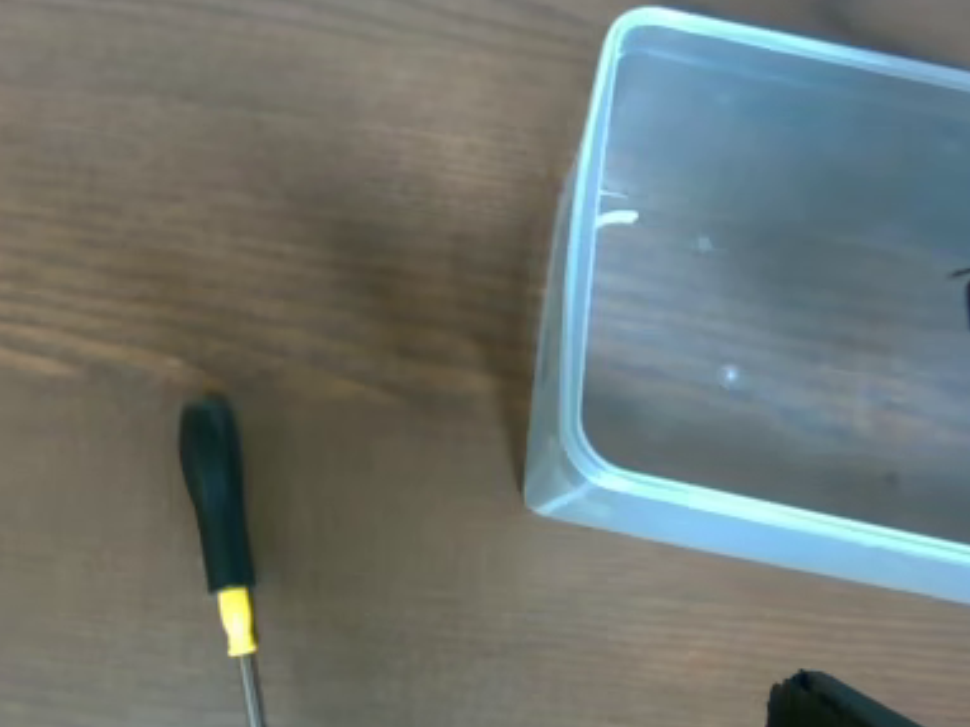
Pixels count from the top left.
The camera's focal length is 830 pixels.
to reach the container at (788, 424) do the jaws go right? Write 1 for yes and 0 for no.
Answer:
1
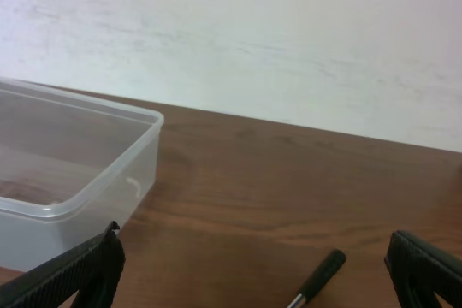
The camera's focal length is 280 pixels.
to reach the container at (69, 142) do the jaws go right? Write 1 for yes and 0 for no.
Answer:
0
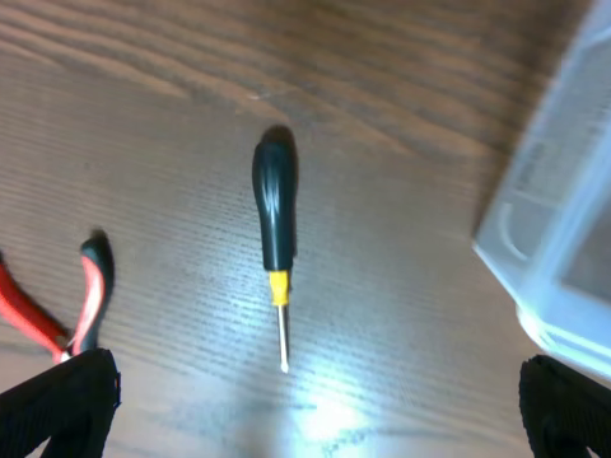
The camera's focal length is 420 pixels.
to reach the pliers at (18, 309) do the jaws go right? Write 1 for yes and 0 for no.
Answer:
0
